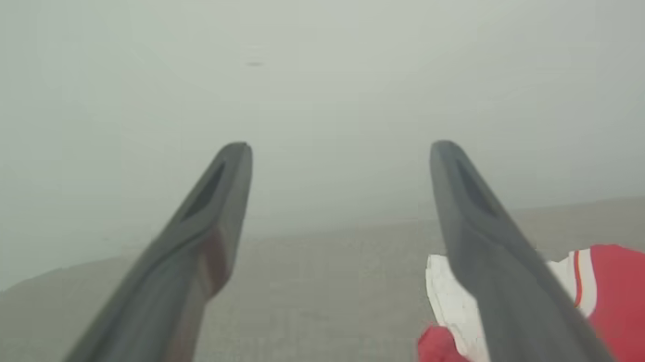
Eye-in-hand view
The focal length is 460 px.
how far is point 414,100 from point 365,256 in real life
[cm] Roughly is fine.
Answer: 25
depth from camera for point 414,100
[cm] Roughly is fine.
Answer: 59
Find the depth of point 365,256. [cm] Roughly is fine.
Answer: 44
Pick the nearer of point 391,266 and point 105,129.
Answer: point 391,266
